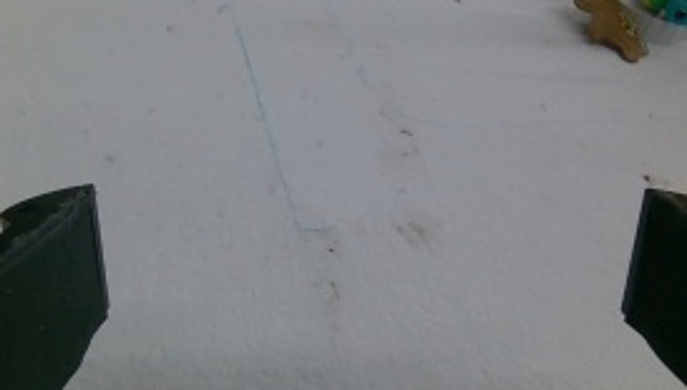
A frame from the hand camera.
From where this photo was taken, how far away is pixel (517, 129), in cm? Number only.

26.1

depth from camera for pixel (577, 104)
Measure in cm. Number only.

28.9

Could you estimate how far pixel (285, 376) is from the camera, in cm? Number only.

15.5

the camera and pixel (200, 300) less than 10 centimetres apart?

No.

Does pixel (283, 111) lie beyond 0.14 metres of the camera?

Yes.

